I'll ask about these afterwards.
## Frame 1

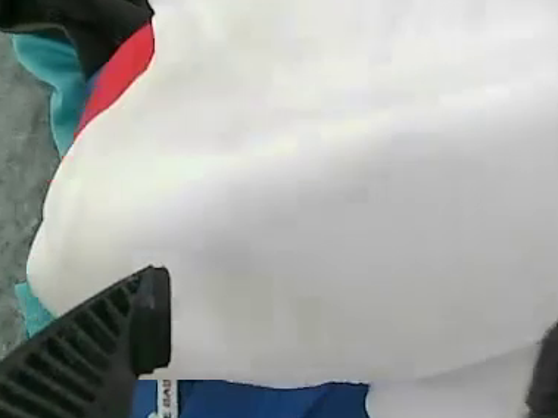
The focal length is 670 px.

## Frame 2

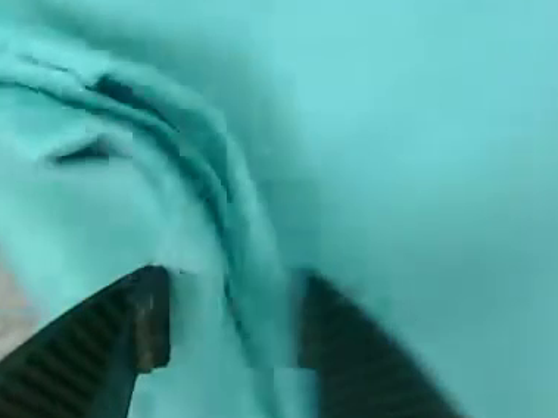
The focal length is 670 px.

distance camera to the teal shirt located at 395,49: 5.2 inches
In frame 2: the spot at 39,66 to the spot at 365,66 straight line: 2.6 inches
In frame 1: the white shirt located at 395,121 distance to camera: 4.8 inches
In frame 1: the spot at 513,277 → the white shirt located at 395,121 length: 1.5 inches
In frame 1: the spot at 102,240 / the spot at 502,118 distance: 3.2 inches
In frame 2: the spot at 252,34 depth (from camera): 5.1 inches
